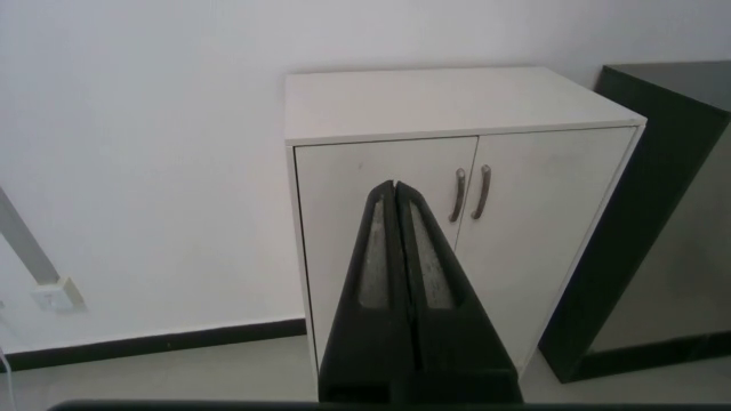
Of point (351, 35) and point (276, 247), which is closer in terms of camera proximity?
point (351, 35)

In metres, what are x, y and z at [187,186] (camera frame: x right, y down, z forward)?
(-0.348, -0.048, 0.726)

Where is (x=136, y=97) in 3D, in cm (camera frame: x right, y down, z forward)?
(-38.3, -18.9, 61.7)

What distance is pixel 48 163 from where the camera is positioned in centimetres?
65.4

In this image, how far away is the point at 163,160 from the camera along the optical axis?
0.69m

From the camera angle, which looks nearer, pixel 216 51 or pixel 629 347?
pixel 216 51

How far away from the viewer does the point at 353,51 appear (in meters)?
0.64

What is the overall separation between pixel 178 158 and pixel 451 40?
1.765 feet

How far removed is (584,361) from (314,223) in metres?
0.79

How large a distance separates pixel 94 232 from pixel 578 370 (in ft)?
3.75

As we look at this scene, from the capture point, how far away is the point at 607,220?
74.7cm

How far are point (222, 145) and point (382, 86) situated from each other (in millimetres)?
322

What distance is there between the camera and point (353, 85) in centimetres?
57.5

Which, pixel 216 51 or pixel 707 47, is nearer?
pixel 216 51

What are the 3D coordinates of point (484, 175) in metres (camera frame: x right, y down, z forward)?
(0.158, -0.048, 0.499)

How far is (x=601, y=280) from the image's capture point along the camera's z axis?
0.78m

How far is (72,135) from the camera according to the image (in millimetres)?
633

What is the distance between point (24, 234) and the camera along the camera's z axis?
719mm

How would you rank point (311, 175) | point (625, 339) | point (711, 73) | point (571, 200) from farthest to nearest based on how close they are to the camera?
1. point (625, 339)
2. point (711, 73)
3. point (571, 200)
4. point (311, 175)

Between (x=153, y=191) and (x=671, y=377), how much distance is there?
4.485ft

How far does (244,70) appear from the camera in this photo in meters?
0.62

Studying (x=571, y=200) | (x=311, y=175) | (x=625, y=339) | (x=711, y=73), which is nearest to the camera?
(x=311, y=175)

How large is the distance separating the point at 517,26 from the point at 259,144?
1.683 feet
